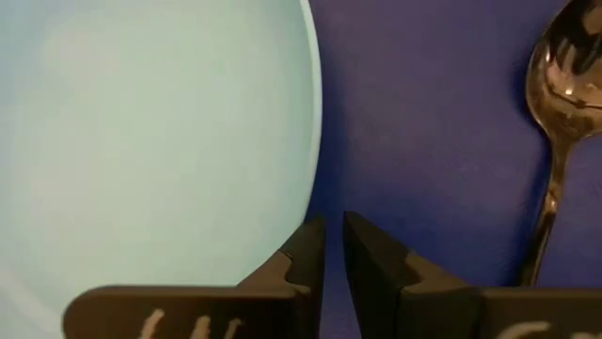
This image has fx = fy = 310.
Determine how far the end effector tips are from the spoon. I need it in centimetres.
Looks like 9.8 centimeters.
